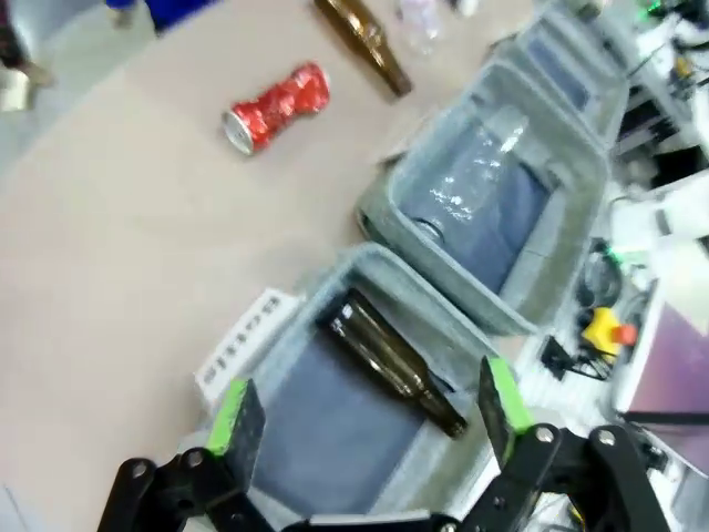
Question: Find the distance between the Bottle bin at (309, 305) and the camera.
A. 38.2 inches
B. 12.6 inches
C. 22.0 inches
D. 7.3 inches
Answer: B

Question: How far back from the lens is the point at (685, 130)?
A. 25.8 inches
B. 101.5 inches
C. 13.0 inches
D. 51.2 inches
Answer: D

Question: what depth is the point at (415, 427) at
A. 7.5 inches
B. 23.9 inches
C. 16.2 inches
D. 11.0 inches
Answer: C

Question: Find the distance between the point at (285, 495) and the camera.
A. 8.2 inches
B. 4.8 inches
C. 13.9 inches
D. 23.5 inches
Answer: C

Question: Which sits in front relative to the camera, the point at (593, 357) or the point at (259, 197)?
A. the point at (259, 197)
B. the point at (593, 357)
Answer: A

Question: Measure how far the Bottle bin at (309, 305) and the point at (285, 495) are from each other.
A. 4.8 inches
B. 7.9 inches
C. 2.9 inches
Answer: B

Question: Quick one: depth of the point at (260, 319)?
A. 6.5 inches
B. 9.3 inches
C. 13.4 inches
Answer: C

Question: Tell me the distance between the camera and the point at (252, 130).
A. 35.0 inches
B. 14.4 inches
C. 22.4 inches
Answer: B

